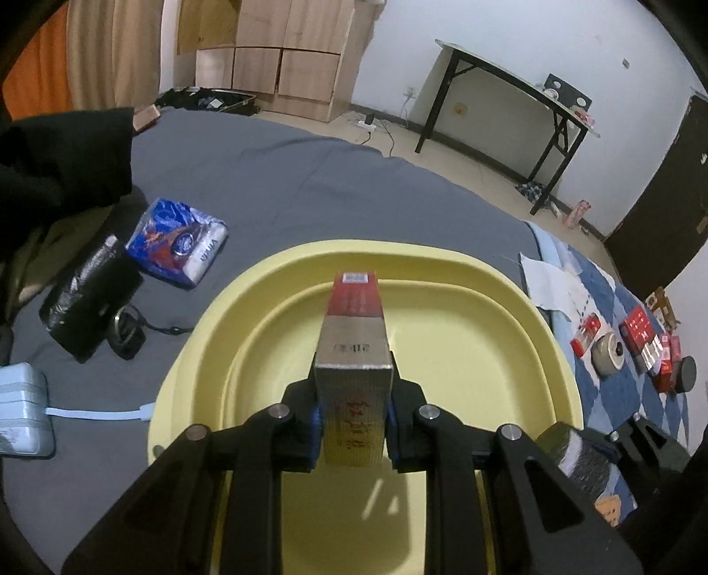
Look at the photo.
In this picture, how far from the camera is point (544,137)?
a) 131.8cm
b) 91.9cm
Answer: a
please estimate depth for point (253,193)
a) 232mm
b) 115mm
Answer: a
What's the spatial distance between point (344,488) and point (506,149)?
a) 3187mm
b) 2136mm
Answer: b
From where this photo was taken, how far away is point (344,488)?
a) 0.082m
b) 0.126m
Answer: b
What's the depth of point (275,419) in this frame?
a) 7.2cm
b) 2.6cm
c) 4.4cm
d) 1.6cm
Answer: a
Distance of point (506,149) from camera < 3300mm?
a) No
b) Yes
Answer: b
